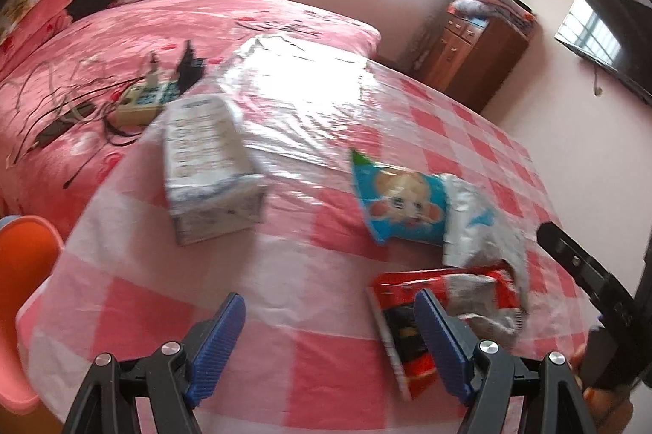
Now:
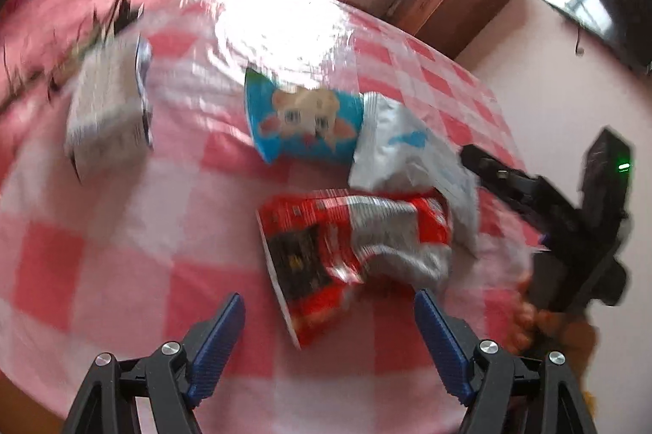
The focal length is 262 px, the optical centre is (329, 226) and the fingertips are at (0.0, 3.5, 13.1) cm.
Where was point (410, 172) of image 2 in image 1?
[487, 249]
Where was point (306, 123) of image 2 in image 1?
[409, 208]
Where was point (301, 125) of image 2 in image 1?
[405, 210]
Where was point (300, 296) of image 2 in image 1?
[411, 360]
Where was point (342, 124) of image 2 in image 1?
[434, 208]
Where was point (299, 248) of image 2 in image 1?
[410, 319]
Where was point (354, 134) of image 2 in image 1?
[442, 217]
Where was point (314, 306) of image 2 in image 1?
[421, 367]
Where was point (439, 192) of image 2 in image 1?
[507, 263]
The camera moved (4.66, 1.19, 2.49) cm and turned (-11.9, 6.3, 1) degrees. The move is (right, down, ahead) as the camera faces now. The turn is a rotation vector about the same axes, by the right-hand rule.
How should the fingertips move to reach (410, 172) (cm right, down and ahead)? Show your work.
Same point in image 1: (487, 249)
Lens distortion: too large to triangulate
Estimated depth ~ 15.2 cm
Right of the camera ~ 5.0 cm
Down from the camera ~ -3.3 cm
From the fingertips = (right, down, depth) - fingertips = (5.0, -3.3, 15.2) - (0.0, 3.5, 13.1) = (5.0, -6.8, 2.1) cm
Between the fingers? no
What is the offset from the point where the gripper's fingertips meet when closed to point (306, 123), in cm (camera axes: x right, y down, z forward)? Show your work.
Same point in image 1: (409, 208)
Lens distortion: small
Corrected for the turn = (409, 208) rotated by (11.9, -6.3, -1) degrees = (380, 152)
Disparity in x = 380 - 306 = 74 px
Pixels from centre = 380 - 329 = 51 px
Depth = (focal length * move right - pixels from centre * move ahead) / disparity = (262 * 4.66 - 51 * 2.49) / 74 = (1220.92 - 126.99) / 74 = 1093.93 / 74 = 14.8 cm
Right of the camera ~ -1.3 cm
Down from the camera ~ -6.1 cm
From the fingertips = (right, down, depth) - fingertips = (-1.3, -6.1, 14.8) - (0.0, 3.5, 13.1) = (-1.3, -9.6, 1.7) cm
Between the fingers? no
